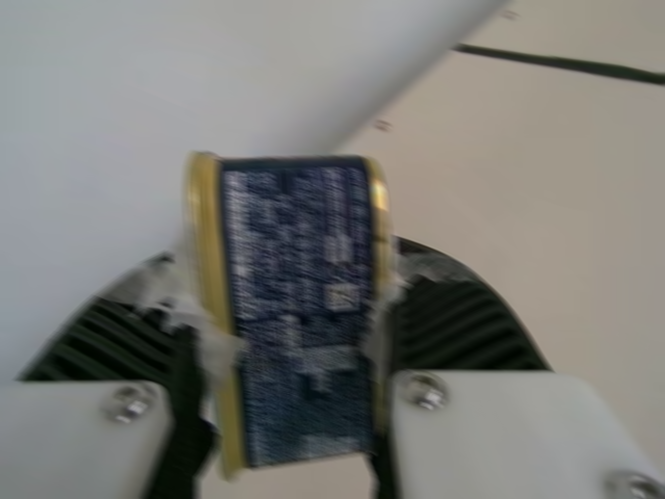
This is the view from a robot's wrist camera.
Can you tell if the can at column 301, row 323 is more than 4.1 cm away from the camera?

Yes

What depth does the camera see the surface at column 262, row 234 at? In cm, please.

Approx. 9.8 cm

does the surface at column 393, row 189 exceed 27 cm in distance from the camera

Yes

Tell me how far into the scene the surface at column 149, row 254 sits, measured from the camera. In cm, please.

Approx. 38.0 cm

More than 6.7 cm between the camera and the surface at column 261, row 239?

Yes

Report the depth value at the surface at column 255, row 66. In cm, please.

Approx. 37.0 cm

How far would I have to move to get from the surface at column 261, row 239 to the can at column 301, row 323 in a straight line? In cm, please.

Approx. 2.4 cm

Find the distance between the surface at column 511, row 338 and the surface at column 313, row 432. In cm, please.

Approx. 5.8 cm

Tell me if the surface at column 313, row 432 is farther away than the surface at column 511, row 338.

Yes

